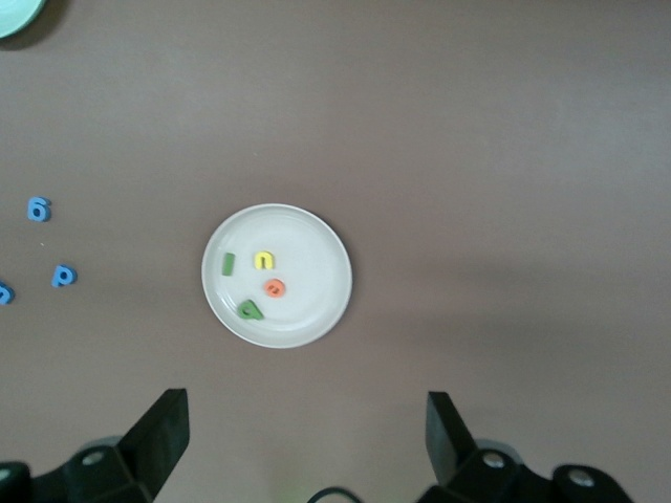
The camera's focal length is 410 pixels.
Q1. How wide is the beige plate from the gripper's point of view?
A1. 20cm.

Q2. Report the depth value at the beige plate.
A2. 56cm.

